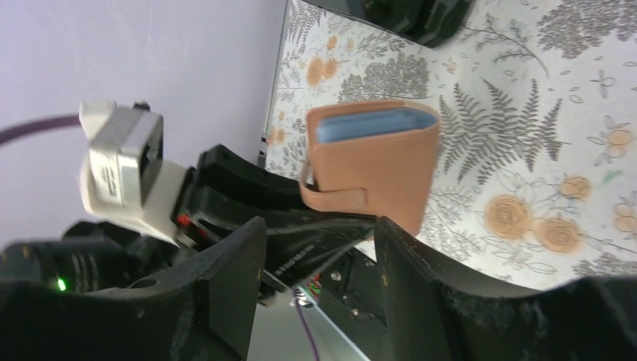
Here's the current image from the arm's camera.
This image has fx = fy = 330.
Q1. In a straight line, how far is the card holder at x=370, y=171 from the fingertips?
A1. about 2 inches

Q2. Horizontally speaking, is the strap at x=337, y=201 right of the tool tip? True or false?
A2. true

